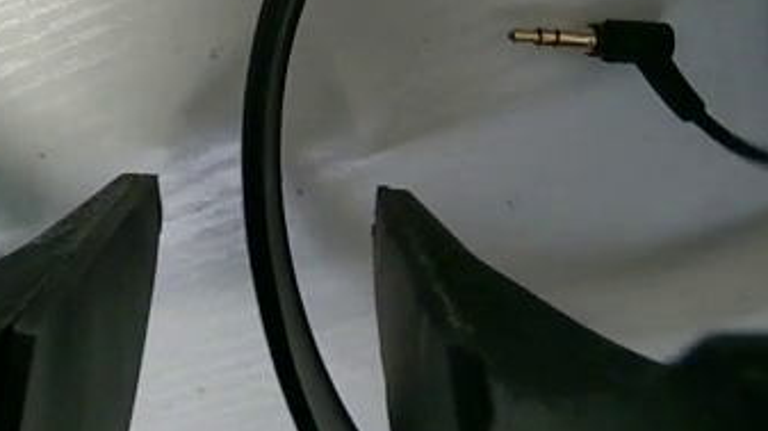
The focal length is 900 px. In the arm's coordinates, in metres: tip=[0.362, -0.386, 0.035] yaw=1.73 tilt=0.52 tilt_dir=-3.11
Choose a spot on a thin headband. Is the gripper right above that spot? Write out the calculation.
Thin headband: at (267, 94)
Spot straight below the gripper: (259, 199)
Offset right in the picture ~ 0.002 m
Offset up in the picture ~ 0.022 m
Picture right, in the arm's axes = (cos(yaw), sin(yaw)) = (cos(1.73), sin(1.73)) = (-0.159, 0.987)
Picture up, in the arm's axes = (-sin(yaw), cos(yaw)) = (-0.987, -0.159)
Move = offset right * picture right + offset up * picture up = 0.002 * (-0.159, 0.987) + 0.022 * (-0.987, -0.159) = (-0.022, -0.002) m
Goal = tip + move = (0.362, -0.386) + (-0.022, -0.002) = (0.340, -0.388) m
Length of the move = sqrt((-0.022)**2 + (-0.002)**2) = 0.022 m
Lined up (within 0.02 m)? 0.022 >= 0.02, so no
